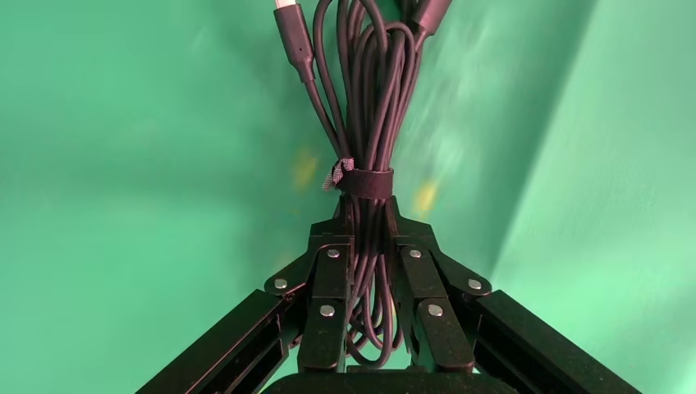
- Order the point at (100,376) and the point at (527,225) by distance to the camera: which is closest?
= point at (527,225)
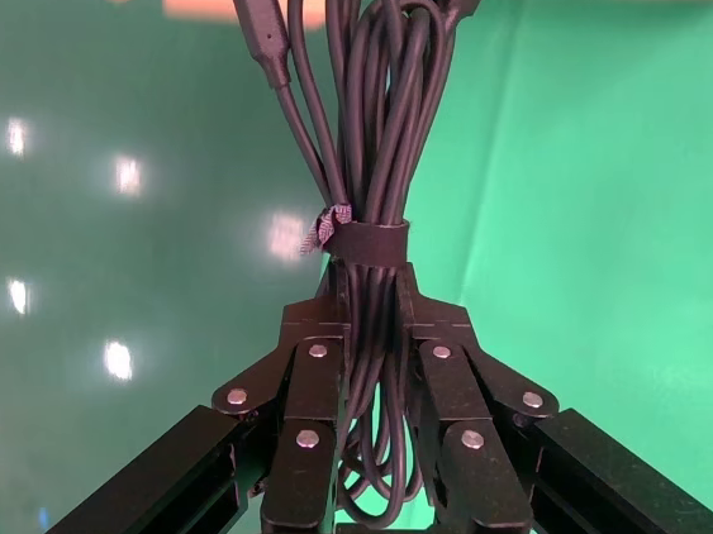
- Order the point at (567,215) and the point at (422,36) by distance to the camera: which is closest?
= point at (422,36)
